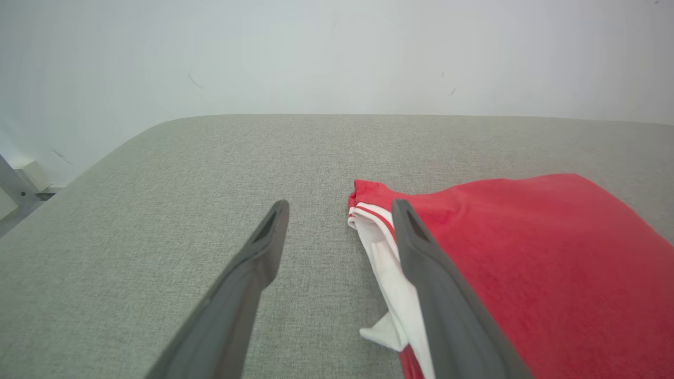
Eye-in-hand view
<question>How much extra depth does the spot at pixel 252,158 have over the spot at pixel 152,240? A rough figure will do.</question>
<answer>around 9 cm</answer>
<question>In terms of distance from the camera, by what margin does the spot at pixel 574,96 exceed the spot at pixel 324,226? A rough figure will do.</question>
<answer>around 36 cm</answer>
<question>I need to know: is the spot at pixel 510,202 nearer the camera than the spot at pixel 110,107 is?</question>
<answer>yep</answer>
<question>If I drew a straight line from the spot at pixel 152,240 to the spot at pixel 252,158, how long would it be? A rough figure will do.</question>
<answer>around 13 cm</answer>
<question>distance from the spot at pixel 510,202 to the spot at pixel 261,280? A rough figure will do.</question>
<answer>around 19 cm</answer>
